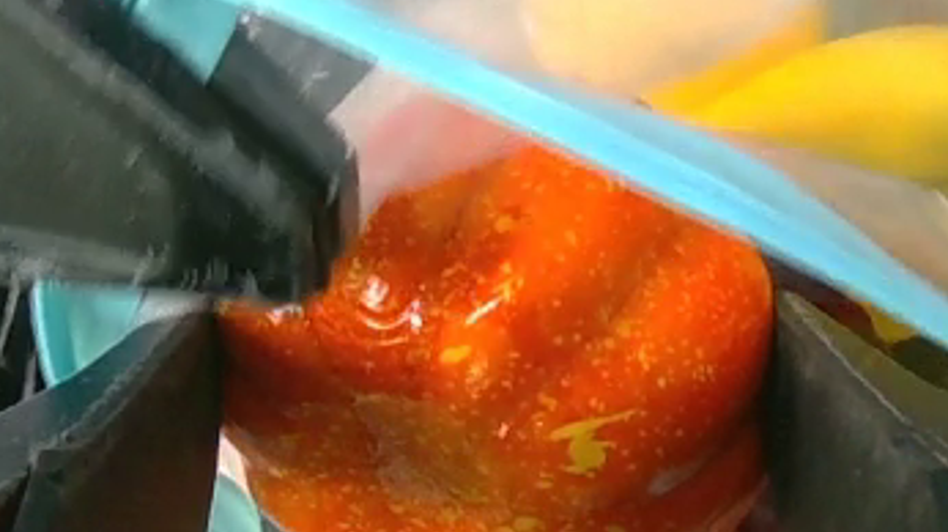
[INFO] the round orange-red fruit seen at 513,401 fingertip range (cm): 3
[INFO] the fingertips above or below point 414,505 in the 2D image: above
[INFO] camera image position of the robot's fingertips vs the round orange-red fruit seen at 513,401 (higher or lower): higher
